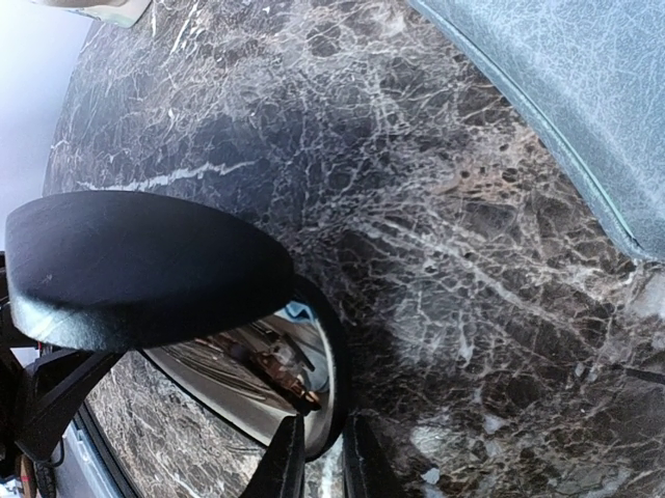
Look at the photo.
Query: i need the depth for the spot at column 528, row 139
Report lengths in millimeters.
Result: 76 mm
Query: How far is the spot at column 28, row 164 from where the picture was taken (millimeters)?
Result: 449 mm
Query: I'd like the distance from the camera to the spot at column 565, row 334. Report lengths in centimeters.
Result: 7 cm
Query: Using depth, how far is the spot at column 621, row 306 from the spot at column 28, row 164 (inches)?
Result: 28 in
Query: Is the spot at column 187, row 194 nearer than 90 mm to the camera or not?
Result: no
